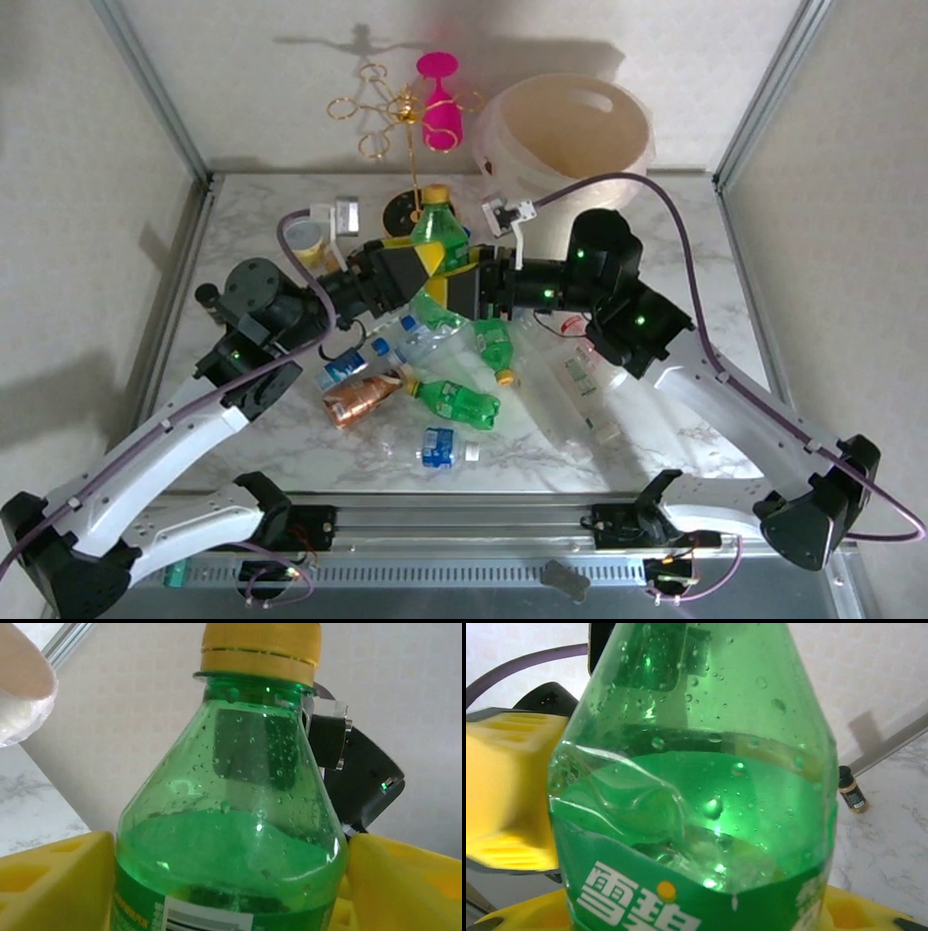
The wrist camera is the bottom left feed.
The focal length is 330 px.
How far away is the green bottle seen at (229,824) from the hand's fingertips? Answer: 1.7 cm
